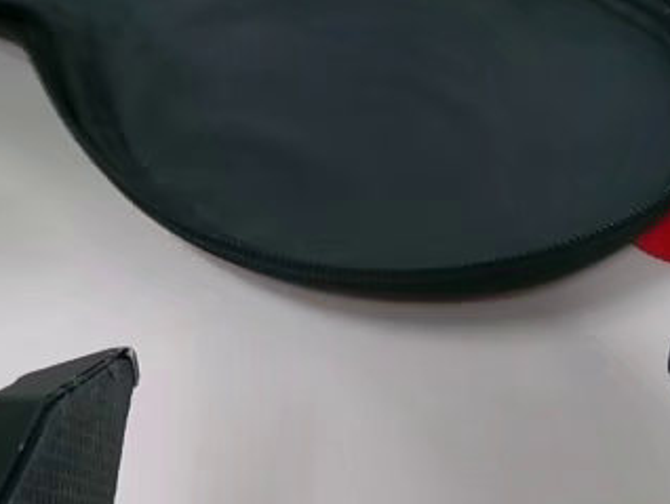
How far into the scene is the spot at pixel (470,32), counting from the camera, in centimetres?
~26.1 cm

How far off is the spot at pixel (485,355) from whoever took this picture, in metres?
~0.191 m

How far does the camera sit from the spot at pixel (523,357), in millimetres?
~190 mm

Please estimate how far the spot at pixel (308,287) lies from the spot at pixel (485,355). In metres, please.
~0.045 m

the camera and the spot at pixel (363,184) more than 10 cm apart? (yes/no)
yes

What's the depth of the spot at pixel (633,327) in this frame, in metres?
~0.196 m

